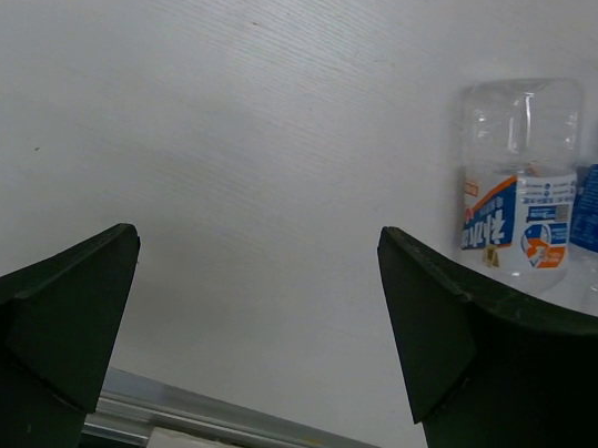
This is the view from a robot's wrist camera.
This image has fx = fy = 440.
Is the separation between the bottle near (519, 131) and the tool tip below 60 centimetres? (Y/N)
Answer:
Y
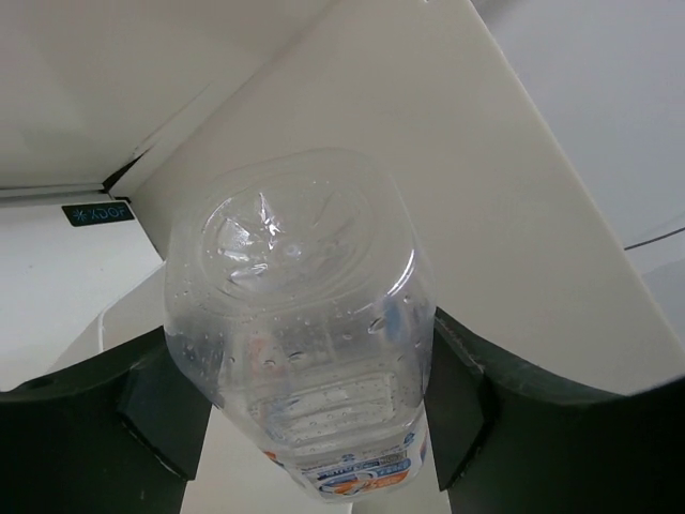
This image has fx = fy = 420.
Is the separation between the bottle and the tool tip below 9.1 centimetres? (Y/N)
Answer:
Y
